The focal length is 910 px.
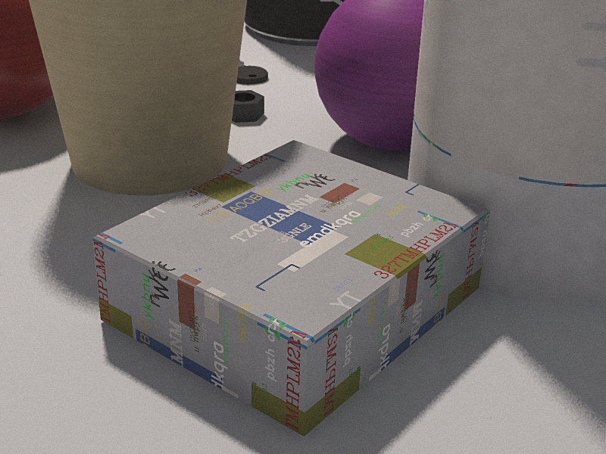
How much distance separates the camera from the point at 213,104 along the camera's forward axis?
1.068 feet

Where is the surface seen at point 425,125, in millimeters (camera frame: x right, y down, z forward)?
(38, -32, 285)

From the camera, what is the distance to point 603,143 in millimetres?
253

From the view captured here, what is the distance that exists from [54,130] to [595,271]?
8.92 inches

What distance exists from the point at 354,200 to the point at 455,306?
4.4 cm

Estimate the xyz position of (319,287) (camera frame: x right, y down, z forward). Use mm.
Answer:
(4, 15, 230)

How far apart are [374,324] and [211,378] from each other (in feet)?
0.148

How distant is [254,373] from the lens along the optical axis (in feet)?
0.745

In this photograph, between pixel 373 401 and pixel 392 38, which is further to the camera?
pixel 392 38

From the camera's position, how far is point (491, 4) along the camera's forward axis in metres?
0.246

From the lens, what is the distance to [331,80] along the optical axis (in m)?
0.346

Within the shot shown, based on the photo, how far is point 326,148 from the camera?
1.225ft

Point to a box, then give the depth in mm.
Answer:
(291, 277), 234 mm

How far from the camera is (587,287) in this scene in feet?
0.910

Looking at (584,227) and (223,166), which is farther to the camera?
(223,166)

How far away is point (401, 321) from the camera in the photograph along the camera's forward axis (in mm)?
247

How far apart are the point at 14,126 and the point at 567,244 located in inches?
9.27

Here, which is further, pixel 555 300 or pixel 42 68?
pixel 42 68
